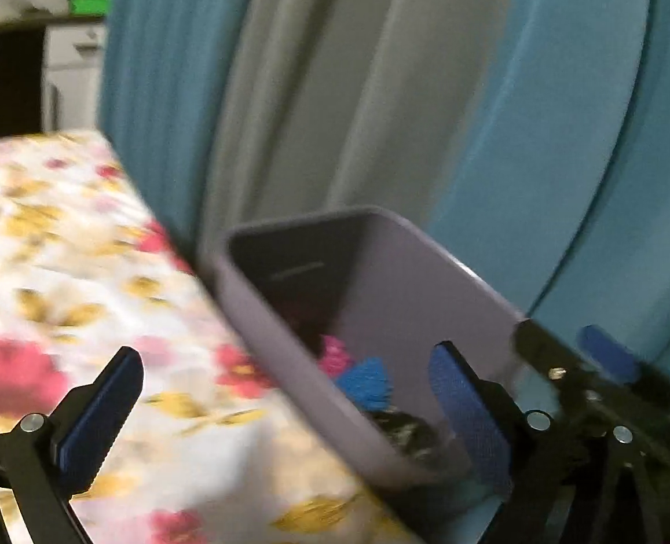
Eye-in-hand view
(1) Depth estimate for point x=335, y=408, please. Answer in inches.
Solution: 7.2 inches.
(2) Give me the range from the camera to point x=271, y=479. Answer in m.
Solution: 0.172 meters.
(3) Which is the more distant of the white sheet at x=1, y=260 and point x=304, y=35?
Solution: Point x=304, y=35.
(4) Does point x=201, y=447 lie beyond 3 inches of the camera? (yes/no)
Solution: Yes.
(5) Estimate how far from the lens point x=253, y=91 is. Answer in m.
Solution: 0.373 meters.
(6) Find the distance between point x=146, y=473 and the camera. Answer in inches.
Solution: 5.7 inches.
